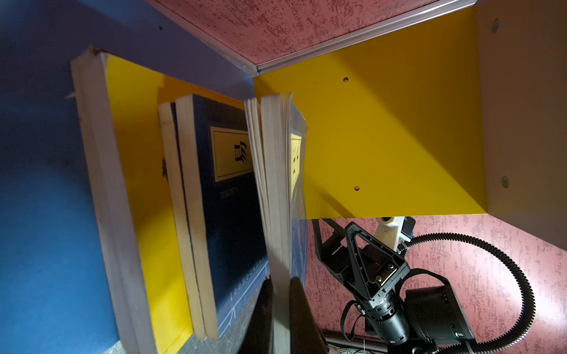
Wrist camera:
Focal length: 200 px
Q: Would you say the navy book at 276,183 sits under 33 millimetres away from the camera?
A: No
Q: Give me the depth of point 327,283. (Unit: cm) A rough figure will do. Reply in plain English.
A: The distance from the camera to point 327,283 is 79 centimetres.
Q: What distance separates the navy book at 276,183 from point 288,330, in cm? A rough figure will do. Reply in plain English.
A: Going straight from the navy book at 276,183 to point 288,330 covers 6 centimetres.
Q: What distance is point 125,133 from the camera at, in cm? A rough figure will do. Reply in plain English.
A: From the lens, point 125,133 is about 9 centimetres away.
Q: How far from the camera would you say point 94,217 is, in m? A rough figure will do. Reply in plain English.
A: The camera is separated from point 94,217 by 0.10 metres.
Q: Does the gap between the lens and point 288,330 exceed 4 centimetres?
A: Yes
